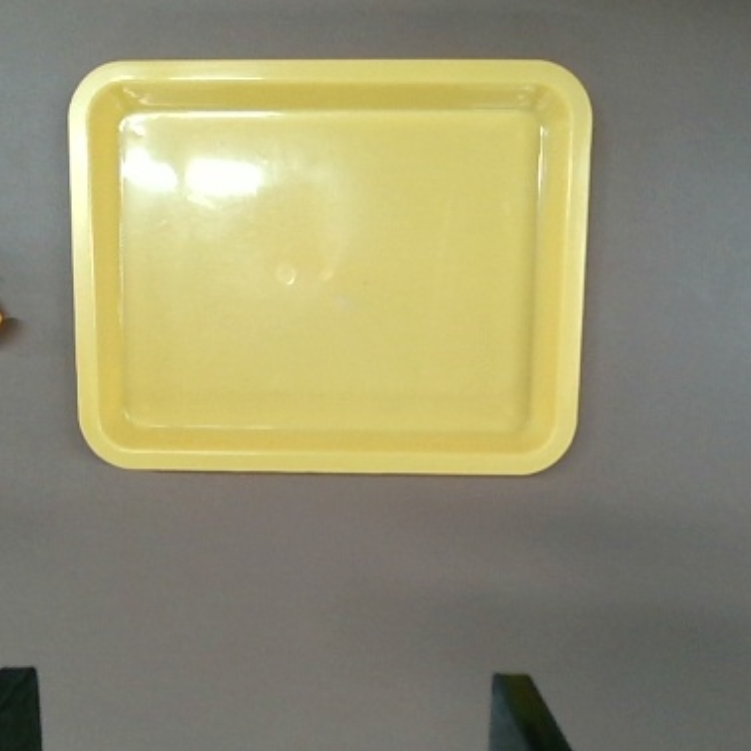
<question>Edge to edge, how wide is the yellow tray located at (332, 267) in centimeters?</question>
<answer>33.8 cm</answer>
